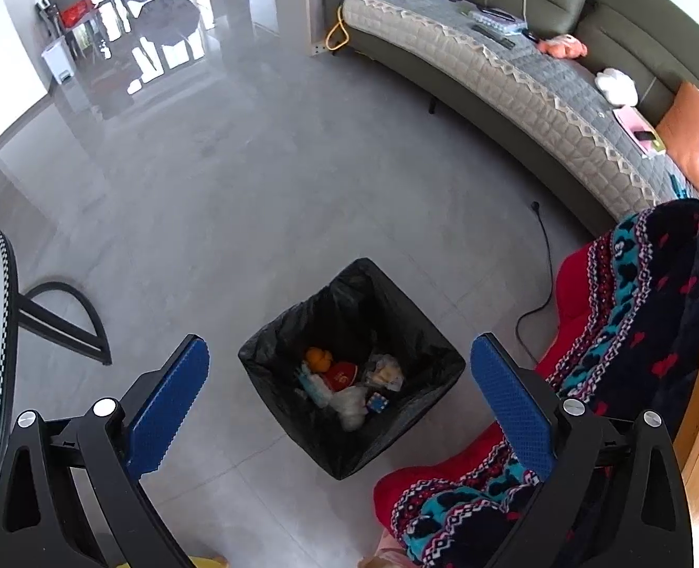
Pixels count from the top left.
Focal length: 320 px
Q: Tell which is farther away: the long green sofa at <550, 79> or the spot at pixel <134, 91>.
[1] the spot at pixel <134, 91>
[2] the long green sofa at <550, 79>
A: 1
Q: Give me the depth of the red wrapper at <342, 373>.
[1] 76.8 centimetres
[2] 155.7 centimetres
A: 1
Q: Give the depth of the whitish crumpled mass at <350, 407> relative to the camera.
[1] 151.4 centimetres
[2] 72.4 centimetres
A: 2
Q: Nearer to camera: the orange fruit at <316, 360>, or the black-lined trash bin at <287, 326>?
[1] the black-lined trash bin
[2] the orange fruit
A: 1
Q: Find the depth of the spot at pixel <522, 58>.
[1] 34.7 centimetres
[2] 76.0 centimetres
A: 2
